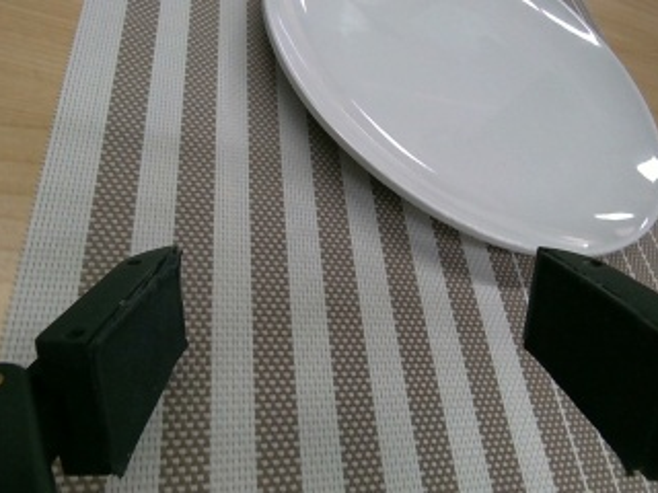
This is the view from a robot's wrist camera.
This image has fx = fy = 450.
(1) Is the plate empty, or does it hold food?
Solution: It appears empty
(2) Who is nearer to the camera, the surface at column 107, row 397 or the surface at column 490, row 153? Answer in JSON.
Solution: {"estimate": "surface at column 107, row 397"}
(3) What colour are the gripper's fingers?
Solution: The gripper's fingers are black.
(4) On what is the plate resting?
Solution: On a striped woven placemat
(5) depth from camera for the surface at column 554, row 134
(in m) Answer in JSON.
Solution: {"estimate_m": 0.223}
